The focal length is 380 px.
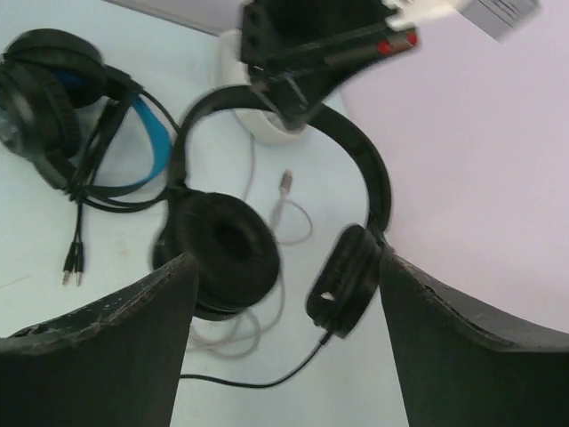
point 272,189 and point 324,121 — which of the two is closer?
point 324,121

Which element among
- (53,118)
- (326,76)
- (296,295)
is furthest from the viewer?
(296,295)

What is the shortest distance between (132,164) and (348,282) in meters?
0.38

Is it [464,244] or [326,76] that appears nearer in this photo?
[326,76]

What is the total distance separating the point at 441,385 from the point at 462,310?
1.8 cm

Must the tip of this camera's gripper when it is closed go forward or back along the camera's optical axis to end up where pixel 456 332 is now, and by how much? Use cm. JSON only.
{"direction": "back", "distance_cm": 7.1}

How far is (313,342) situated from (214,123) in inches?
14.83

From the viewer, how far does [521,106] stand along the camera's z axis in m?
0.61

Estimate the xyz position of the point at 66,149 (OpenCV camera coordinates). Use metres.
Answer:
(-0.227, -0.067, 0.399)

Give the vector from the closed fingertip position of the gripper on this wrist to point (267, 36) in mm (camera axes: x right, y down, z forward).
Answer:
(-11, -117, 64)

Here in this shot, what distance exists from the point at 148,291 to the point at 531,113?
2.238 ft

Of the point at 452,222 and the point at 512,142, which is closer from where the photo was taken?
the point at 512,142

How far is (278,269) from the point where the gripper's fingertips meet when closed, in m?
0.07

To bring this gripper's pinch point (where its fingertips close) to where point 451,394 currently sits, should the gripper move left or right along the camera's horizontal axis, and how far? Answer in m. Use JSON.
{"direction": "right", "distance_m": 0.035}

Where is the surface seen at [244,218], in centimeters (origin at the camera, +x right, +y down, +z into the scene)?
(-2.2, 0.3, 21.7)

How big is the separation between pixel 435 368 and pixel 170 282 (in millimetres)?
77

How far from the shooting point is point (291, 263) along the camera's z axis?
1.983 ft

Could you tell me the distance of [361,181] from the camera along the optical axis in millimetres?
807

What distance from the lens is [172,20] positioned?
25.79 inches

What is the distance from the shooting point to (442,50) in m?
0.71

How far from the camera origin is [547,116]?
1.916 ft

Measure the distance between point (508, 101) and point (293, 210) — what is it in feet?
1.31

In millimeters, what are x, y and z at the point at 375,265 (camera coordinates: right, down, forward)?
(55, 31, 230)

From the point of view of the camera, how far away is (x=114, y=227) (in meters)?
0.46

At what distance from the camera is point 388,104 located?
0.80 meters

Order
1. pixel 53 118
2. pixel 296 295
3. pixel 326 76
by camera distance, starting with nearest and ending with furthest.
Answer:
pixel 326 76, pixel 53 118, pixel 296 295

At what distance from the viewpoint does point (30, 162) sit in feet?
1.41
